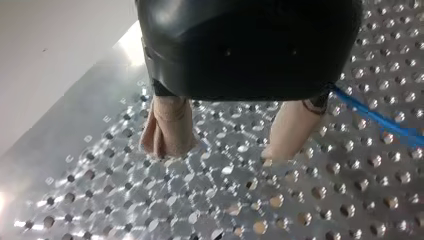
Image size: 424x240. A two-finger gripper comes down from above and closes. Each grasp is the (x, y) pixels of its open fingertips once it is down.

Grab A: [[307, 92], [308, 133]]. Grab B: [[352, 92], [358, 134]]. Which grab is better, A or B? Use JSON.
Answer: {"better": "B", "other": "slips"}

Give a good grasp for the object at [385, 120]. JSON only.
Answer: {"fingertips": [[309, 105], [417, 124]]}

